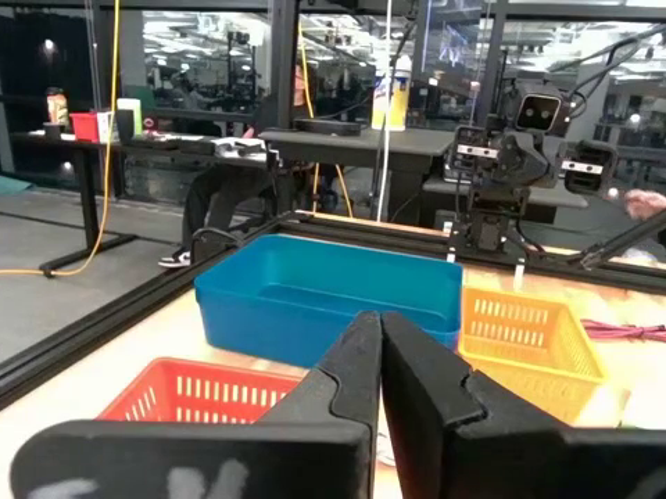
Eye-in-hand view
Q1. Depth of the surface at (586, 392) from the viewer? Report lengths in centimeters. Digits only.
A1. 34.6

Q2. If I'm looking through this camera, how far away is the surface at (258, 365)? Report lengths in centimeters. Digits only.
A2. 42.0

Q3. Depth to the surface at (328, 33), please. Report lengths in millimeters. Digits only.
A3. 3019

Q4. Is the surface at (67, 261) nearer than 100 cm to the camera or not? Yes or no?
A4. No.

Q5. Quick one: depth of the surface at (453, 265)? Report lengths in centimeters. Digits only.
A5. 52.7

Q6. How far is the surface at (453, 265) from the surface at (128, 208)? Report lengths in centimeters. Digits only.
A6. 363.1

